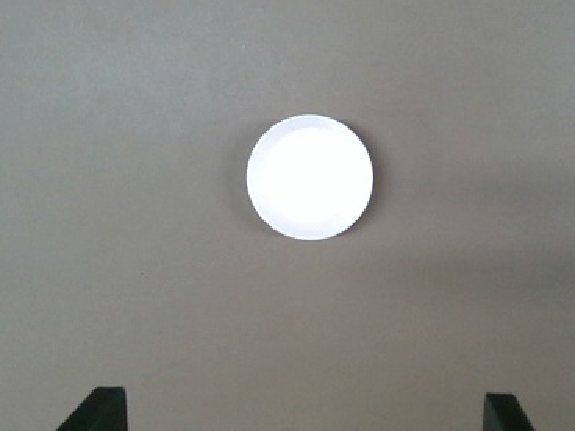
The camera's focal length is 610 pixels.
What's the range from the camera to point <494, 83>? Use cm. Approx. 57.8 centimetres
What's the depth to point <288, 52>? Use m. Approx. 0.598 metres
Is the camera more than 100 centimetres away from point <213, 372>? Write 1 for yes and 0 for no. 0
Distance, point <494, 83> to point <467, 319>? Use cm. Approx. 24.1 centimetres
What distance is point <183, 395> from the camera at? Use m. Approx. 0.659 metres
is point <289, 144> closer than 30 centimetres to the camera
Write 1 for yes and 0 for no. 0
